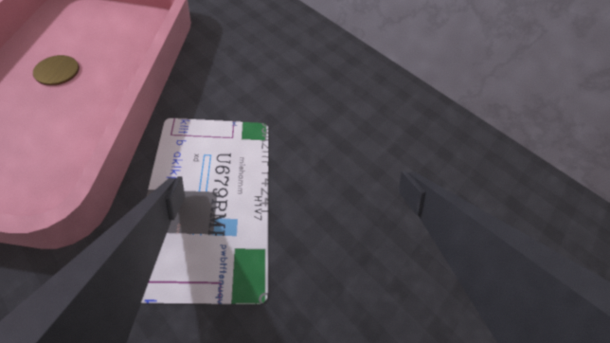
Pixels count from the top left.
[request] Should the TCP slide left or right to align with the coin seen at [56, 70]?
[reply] left
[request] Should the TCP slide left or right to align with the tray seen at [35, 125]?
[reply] left
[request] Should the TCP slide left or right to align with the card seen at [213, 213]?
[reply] left
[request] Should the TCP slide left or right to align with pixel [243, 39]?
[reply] left
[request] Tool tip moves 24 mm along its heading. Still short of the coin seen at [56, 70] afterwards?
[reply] Yes.
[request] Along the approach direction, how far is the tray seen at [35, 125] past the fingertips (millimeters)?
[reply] 24
